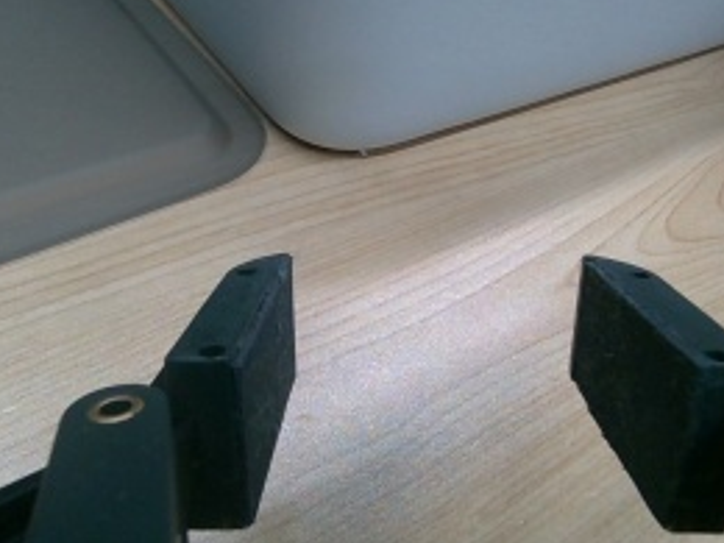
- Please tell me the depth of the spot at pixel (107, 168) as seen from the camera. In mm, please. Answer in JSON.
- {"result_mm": 174}
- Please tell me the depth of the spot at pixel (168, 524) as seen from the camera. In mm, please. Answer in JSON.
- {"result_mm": 51}
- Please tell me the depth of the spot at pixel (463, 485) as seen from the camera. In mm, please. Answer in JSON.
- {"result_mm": 126}
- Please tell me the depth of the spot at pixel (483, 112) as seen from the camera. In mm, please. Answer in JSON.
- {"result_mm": 208}
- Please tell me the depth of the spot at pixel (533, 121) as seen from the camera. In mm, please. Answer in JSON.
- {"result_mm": 221}
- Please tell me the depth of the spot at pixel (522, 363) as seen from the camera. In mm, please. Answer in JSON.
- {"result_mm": 149}
